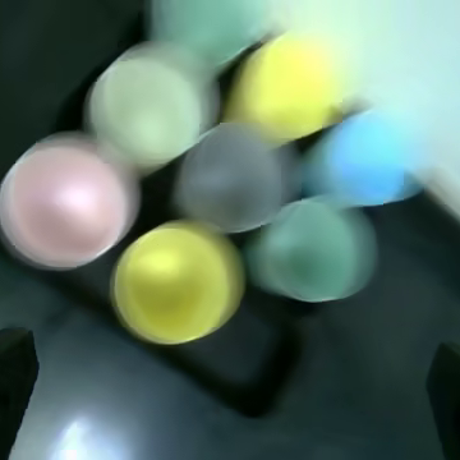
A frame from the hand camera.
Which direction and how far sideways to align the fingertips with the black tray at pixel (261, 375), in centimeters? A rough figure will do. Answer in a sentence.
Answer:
The lateral move that lines the hand up with the black tray at pixel (261, 375) is 3 centimeters right.
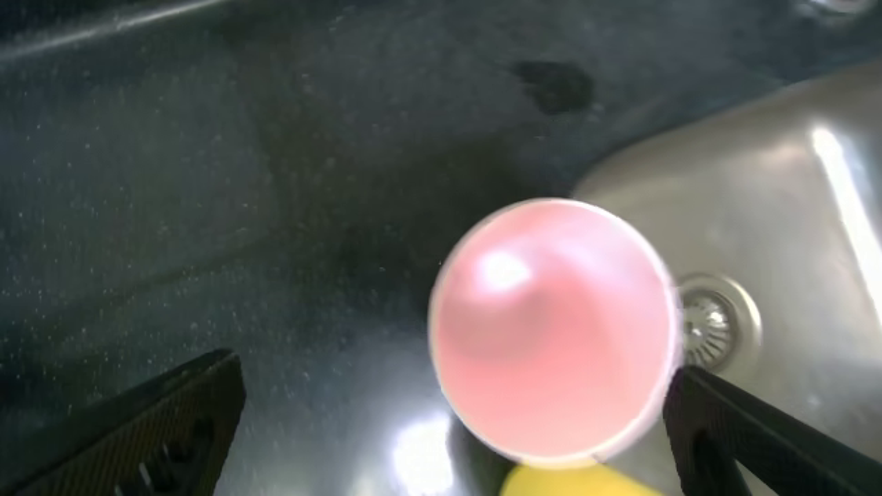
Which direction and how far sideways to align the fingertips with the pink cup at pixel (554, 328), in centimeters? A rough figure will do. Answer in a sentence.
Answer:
The lateral move that lines the hand up with the pink cup at pixel (554, 328) is 4 centimeters right.
